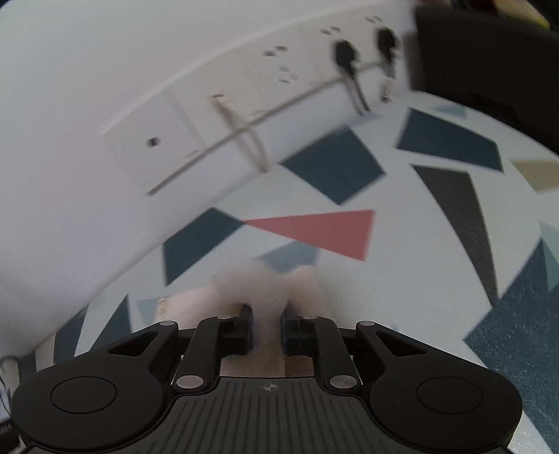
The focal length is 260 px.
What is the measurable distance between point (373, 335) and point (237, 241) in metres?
0.194

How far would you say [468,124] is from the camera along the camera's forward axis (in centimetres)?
22.3

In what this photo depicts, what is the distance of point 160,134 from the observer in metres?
0.250

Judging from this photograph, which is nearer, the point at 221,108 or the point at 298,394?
the point at 298,394

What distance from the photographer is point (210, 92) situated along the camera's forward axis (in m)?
0.243

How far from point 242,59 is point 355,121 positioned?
0.558 ft

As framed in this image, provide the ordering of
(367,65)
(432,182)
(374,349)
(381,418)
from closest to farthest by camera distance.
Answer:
(381,418), (374,349), (432,182), (367,65)

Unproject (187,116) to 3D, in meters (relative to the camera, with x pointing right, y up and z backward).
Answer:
(-0.085, 0.140, -0.249)

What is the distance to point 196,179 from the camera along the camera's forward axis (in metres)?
0.297

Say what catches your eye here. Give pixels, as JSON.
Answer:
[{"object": "beige cable", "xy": [258, 144]}, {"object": "black cabinet", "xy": [489, 59]}]

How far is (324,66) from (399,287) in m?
0.272

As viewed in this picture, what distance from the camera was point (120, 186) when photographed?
10.38 inches

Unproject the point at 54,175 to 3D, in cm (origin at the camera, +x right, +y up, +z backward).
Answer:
(-24.2, 8.0, -21.9)

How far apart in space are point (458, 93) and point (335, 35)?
0.635 feet

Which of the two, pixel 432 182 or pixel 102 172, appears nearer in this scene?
pixel 432 182

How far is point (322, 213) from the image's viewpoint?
236 millimetres

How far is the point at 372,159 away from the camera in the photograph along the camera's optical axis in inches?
9.92

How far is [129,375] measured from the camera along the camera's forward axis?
0.056 m
